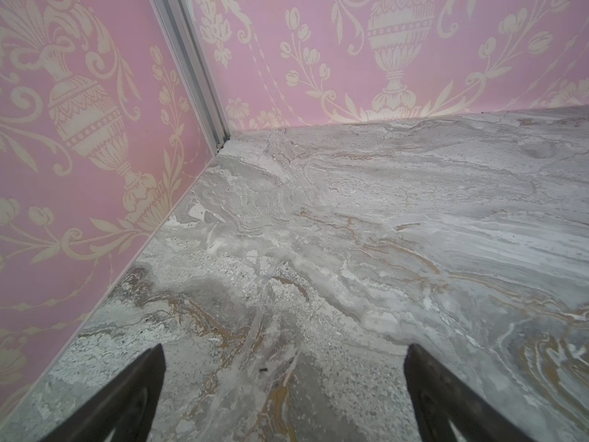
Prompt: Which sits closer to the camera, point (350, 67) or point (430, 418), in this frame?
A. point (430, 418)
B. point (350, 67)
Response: A. point (430, 418)

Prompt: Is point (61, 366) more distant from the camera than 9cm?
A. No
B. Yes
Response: B. Yes

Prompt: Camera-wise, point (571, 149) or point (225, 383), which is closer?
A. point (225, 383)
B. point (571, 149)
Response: A. point (225, 383)

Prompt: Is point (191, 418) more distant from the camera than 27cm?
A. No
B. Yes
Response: A. No

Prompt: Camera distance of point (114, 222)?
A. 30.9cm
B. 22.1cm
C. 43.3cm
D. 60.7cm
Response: A. 30.9cm

